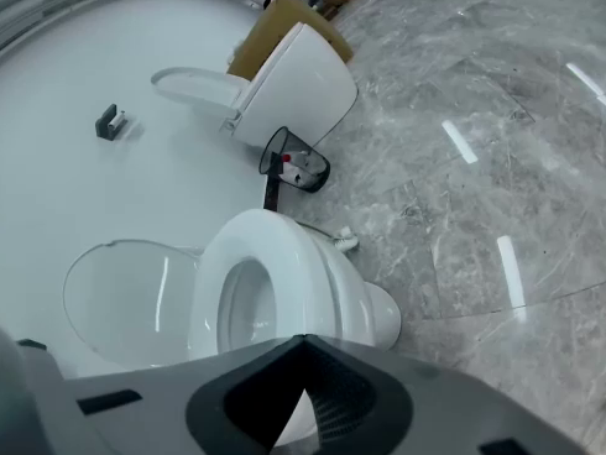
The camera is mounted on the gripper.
Q: Not the length, the width: how wide is the small bin?
1) 136 millimetres
2) 206 millimetres
A: 2)
Q: i need the depth for the small bin
1) 748 millimetres
2) 1640 millimetres
3) 155 millimetres
4) 341 millimetres
A: 1)
